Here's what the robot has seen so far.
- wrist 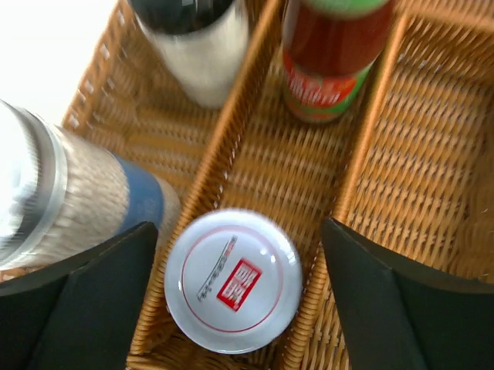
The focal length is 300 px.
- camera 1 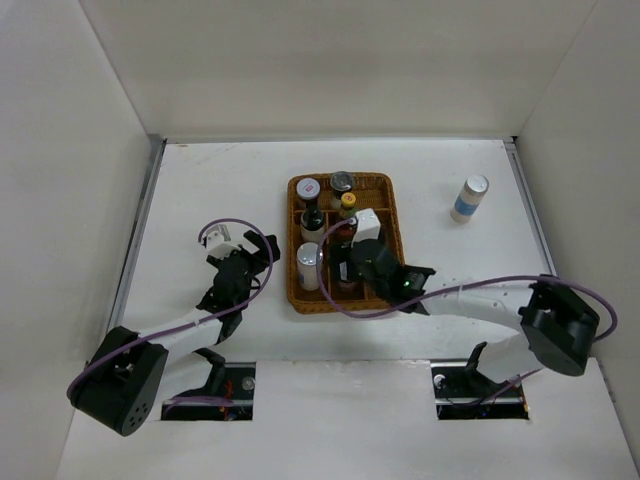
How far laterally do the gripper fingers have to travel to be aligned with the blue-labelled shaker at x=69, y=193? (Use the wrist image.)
left: 0.059 meters

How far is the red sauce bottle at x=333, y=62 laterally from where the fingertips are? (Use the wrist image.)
right: 0.048 meters

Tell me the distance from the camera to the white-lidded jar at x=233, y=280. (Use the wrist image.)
roughly 0.132 meters

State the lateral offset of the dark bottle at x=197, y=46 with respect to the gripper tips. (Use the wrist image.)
left: 0.023 meters

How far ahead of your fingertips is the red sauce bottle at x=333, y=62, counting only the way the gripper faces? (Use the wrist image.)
roughly 0.062 meters

